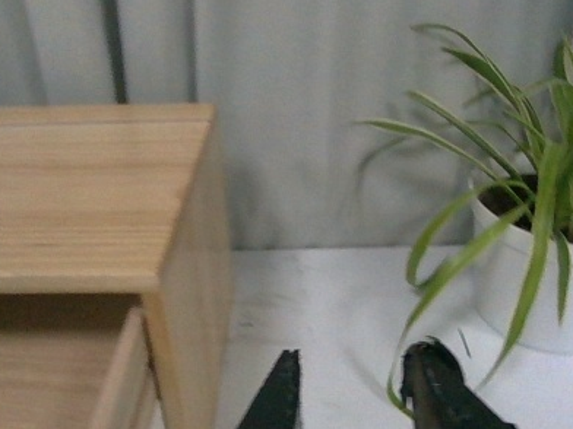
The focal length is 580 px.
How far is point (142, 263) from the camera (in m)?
0.304
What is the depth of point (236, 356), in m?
0.550
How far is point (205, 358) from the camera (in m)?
0.434
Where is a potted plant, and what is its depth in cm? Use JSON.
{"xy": [563, 200], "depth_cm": 50.8}
